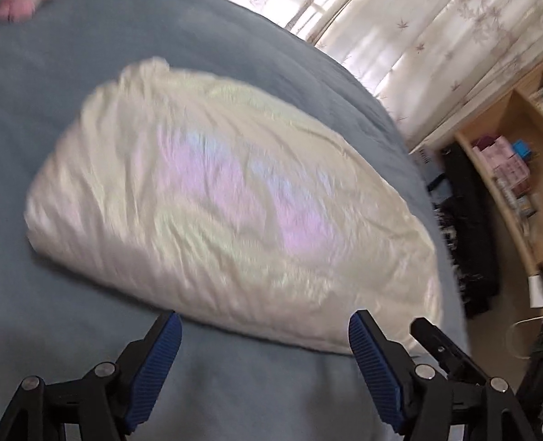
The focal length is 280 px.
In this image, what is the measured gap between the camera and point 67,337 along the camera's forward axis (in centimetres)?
13.3

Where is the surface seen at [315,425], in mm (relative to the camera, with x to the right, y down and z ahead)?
(43, 189, 209)

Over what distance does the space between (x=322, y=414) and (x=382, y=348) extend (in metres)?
0.20

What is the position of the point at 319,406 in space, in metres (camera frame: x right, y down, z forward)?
(0.048, 0.176, 0.223)

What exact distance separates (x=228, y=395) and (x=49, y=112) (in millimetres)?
325

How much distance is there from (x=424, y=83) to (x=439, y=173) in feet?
1.47

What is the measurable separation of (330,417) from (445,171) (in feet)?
4.12

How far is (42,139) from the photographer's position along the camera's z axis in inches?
7.57

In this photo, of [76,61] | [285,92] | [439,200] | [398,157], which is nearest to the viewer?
[76,61]

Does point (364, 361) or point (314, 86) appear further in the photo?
point (314, 86)

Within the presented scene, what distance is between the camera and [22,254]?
139mm

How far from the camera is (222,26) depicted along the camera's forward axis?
0.60 metres

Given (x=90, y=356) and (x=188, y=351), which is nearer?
(x=90, y=356)

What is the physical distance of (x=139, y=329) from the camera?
16.9 centimetres

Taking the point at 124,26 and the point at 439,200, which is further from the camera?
the point at 439,200

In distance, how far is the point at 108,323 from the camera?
15.8cm

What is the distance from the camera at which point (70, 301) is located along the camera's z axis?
0.15 meters

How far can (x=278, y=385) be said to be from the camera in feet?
0.69

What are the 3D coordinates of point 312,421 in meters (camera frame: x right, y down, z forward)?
(0.040, 0.184, 0.209)

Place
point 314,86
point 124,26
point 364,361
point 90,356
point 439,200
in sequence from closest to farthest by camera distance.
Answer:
point 364,361 < point 90,356 < point 124,26 < point 314,86 < point 439,200

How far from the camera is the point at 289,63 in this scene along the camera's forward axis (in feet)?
2.36

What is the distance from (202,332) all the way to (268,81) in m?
0.52

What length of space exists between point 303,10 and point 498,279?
1.42 metres
